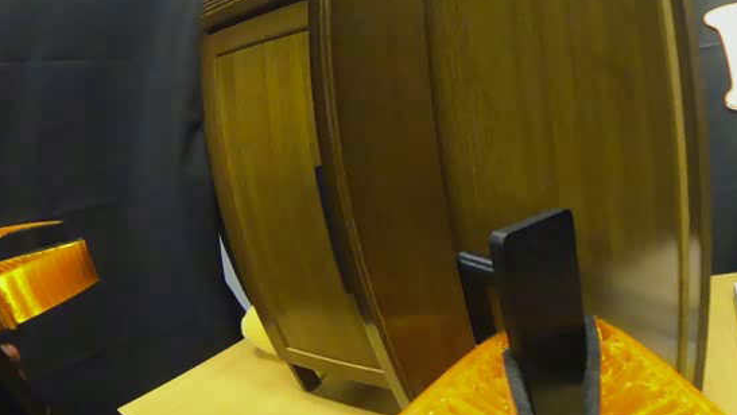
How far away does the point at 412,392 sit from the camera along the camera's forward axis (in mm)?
131

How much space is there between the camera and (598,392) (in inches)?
3.42

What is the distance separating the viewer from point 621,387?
0.284ft

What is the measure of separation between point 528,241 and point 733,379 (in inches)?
17.67

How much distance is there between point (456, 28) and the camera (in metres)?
0.130

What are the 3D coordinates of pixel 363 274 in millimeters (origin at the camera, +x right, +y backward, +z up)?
(-2, -122, -21)

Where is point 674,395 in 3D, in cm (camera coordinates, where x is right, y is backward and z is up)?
(6.4, -7.5, -5.5)

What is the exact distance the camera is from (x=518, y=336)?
0.352 feet

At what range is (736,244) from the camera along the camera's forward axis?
710 millimetres

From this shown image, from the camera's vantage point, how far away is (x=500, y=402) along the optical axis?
0.307ft

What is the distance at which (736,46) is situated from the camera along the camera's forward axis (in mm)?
667

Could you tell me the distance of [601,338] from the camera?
11.4cm

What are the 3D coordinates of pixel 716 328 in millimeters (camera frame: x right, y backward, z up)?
(433, -424, -211)
